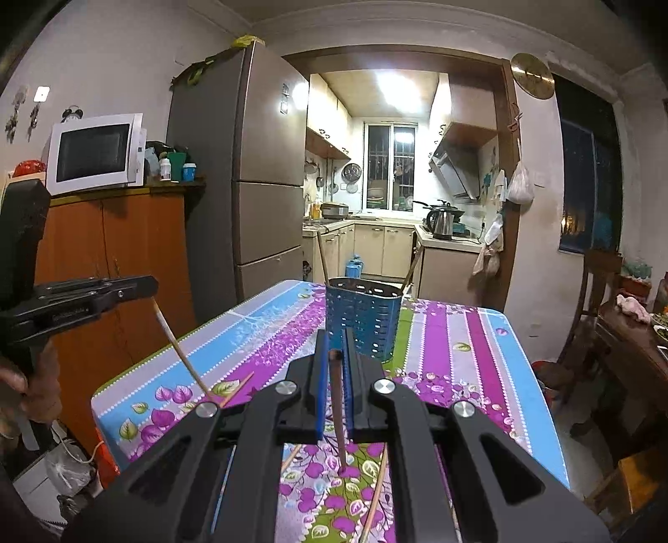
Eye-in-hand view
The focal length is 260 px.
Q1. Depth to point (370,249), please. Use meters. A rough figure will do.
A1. 3.32m

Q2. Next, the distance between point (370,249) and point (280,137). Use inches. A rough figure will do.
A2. 92in

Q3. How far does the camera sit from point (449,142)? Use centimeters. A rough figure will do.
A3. 195cm

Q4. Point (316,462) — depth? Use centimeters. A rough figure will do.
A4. 26cm

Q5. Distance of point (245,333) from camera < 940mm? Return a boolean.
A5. True

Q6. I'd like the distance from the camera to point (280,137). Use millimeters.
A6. 1123mm

